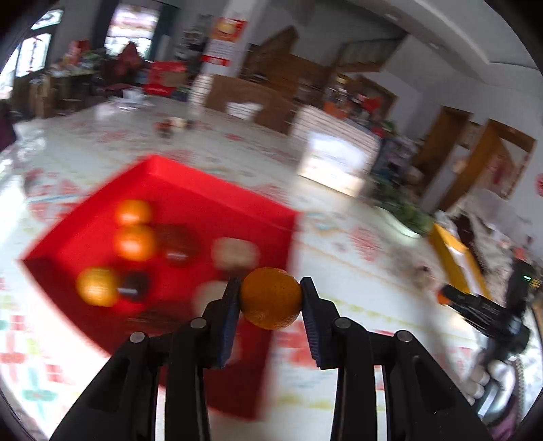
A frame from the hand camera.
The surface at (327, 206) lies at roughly 15.1 in from the camera.
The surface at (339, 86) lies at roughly 89.7 in from the camera.
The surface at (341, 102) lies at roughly 92.1 in from the camera.
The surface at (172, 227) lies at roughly 7.4 in from the camera.
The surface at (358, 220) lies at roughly 15.5 in from the camera.
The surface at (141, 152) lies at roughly 12.2 in from the camera.
